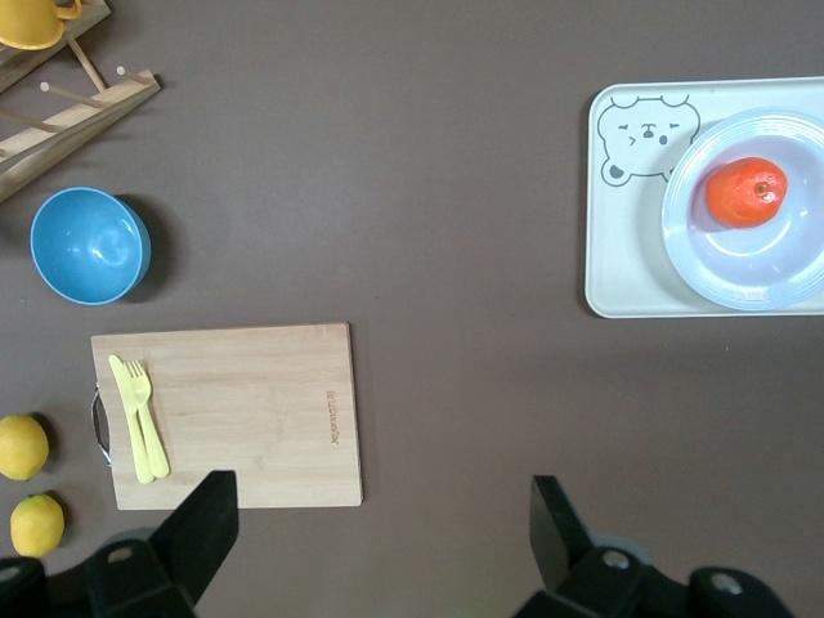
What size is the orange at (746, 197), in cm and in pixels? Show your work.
Physical size ≈ 7.3 cm
Opposite edges: (746, 159), (746, 227)
Apparent size = 227 - 159 = 68 px
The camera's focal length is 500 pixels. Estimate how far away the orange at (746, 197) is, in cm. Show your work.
Depth = focal length * physical size / apparent size = 500 * 7.3 / 68 = 53.7 cm
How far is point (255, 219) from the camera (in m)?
0.610
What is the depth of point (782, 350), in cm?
59.8
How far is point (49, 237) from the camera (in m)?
0.581
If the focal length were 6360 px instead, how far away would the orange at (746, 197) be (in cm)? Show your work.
Depth = focal length * physical size / apparent size = 6360 * 7.3 / 68 = 682.8 cm
